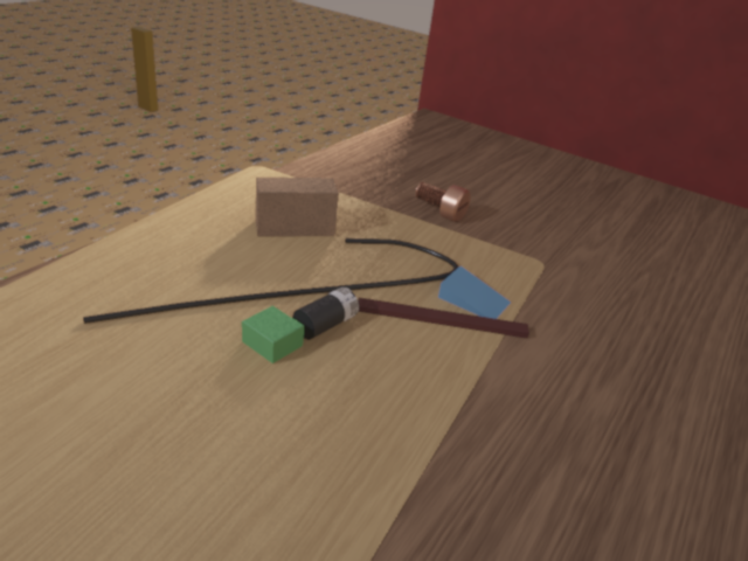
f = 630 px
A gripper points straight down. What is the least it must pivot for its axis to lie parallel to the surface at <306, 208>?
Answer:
0°
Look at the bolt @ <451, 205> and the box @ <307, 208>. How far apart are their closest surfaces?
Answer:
10.7cm
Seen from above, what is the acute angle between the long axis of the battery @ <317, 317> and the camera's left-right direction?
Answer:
48°
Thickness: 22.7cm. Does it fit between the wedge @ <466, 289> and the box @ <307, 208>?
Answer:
no
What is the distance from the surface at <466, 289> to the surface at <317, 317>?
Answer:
15.2cm
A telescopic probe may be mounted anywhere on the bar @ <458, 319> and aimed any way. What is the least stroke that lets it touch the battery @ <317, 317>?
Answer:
0.8cm
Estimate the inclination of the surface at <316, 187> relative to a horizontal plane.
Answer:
2°
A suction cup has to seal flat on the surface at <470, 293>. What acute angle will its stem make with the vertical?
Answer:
16°
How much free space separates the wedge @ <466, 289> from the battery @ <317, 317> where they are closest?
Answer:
8.6cm
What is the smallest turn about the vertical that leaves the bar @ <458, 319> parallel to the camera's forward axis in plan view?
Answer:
88°
